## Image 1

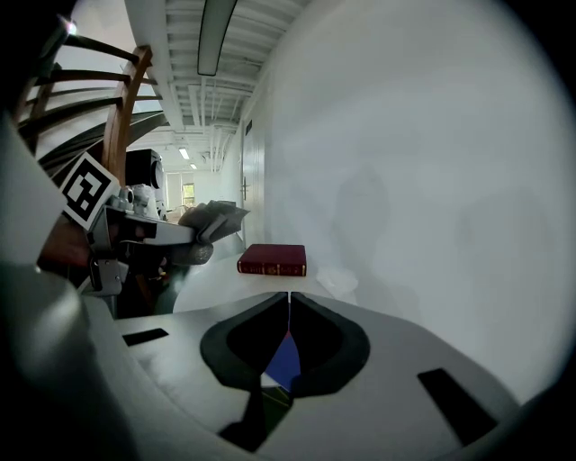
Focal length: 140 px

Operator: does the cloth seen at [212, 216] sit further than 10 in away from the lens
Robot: No
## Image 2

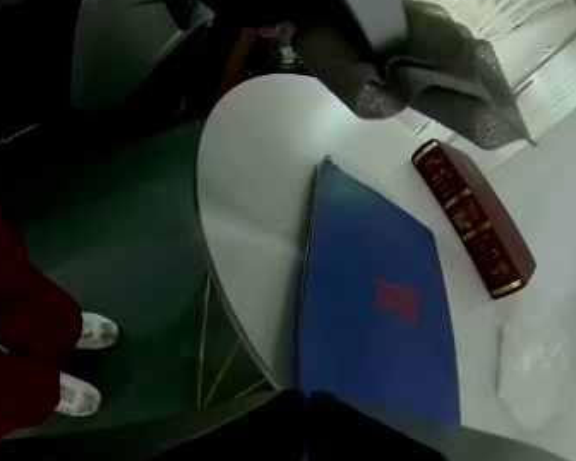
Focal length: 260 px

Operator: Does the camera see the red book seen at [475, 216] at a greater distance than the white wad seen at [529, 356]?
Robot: Yes
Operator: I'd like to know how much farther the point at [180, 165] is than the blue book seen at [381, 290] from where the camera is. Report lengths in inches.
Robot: By about 35.9 in.
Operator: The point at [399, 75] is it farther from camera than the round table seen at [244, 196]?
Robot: No
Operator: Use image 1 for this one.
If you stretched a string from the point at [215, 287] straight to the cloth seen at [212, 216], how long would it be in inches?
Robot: 10.8 in
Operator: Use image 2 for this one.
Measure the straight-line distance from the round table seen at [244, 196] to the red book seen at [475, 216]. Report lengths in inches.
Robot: The distance is about 11.0 in.
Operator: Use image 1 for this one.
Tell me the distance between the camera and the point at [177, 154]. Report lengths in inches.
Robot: That's 123.3 in.
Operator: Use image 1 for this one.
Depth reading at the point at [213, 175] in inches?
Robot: 154.3 in from the camera.
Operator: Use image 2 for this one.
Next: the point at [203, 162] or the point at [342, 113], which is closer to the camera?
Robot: That would be the point at [203, 162].
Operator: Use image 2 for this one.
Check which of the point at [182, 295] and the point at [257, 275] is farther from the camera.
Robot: That's the point at [182, 295].
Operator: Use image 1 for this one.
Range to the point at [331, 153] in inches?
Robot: Approximately 20.1 in.
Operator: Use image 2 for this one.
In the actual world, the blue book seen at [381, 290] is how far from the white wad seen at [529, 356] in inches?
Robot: They're about 7.8 in apart.
